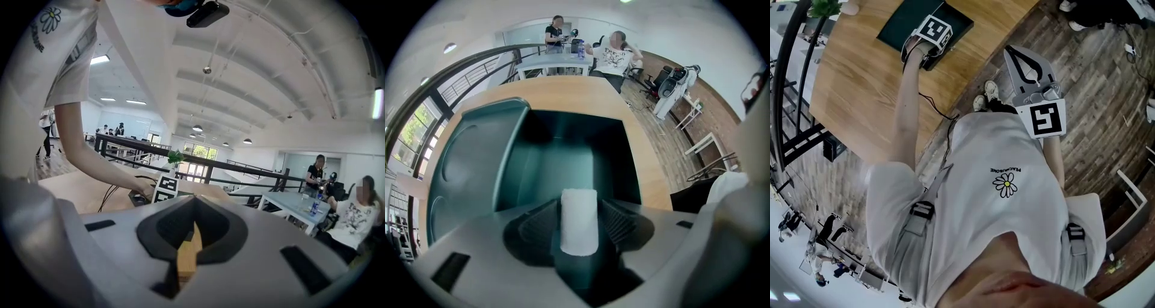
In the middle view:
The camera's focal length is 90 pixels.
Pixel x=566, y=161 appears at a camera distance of 0.17 m.
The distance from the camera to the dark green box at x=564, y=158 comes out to 0.17 m.
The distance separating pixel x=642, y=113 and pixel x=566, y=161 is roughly 2.16 m.
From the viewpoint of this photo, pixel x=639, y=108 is 1.65 m away.
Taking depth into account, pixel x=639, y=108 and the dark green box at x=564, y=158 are 2.27 m apart.
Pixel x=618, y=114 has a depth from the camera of 0.23 m.
